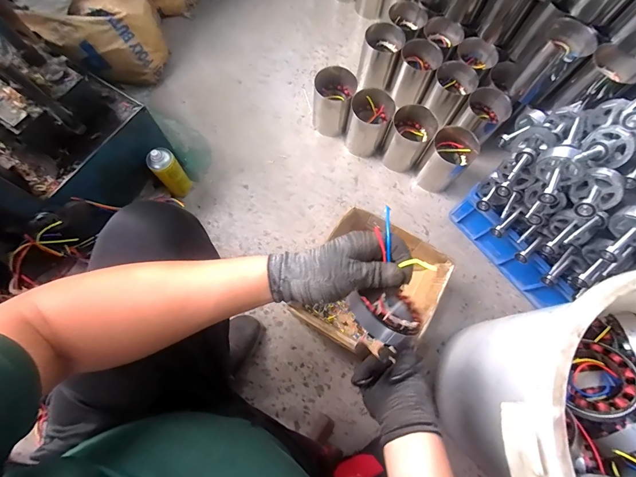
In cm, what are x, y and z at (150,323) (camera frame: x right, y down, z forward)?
(-16.9, 8.5, 32.1)

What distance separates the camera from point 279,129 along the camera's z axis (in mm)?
1006

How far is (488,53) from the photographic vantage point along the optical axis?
38.04 inches

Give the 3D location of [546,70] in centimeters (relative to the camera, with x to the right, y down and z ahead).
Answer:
(58.4, -42.7, 81.1)

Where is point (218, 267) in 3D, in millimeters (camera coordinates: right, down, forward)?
(-109, 32, 350)

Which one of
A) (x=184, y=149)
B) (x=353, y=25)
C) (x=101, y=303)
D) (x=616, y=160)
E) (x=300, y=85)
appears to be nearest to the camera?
(x=101, y=303)

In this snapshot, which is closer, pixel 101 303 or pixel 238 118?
pixel 101 303

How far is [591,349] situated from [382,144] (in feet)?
2.250

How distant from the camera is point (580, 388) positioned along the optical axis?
511mm

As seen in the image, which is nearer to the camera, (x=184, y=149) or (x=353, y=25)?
(x=184, y=149)

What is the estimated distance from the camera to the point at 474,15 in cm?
94.6

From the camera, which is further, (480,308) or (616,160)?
(480,308)

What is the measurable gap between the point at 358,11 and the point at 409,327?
121.4cm

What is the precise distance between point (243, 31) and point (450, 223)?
0.943 m

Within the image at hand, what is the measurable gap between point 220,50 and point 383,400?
1.136 m

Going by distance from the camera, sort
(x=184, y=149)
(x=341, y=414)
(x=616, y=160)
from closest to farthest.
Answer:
1. (x=616, y=160)
2. (x=341, y=414)
3. (x=184, y=149)

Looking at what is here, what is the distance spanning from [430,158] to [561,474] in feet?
2.376

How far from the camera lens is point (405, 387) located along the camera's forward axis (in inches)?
16.66

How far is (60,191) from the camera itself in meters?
0.647

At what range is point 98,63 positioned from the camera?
2.994 ft

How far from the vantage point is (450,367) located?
0.695 m

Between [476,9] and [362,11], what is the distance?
1.374ft

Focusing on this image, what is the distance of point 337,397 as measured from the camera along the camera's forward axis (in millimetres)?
790
